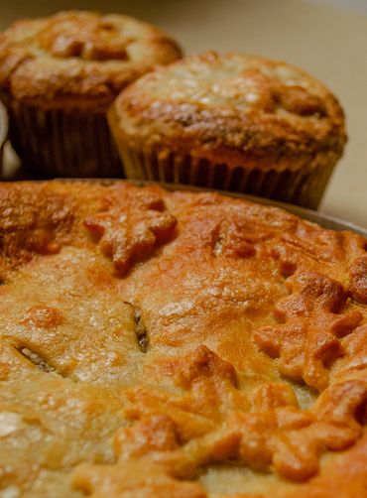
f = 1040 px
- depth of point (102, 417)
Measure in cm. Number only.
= 23.2
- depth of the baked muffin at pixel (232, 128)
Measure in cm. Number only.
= 33.5
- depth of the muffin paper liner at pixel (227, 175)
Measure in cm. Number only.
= 34.3
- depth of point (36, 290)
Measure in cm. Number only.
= 26.2
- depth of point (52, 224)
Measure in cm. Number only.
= 27.8
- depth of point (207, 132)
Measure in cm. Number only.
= 33.5
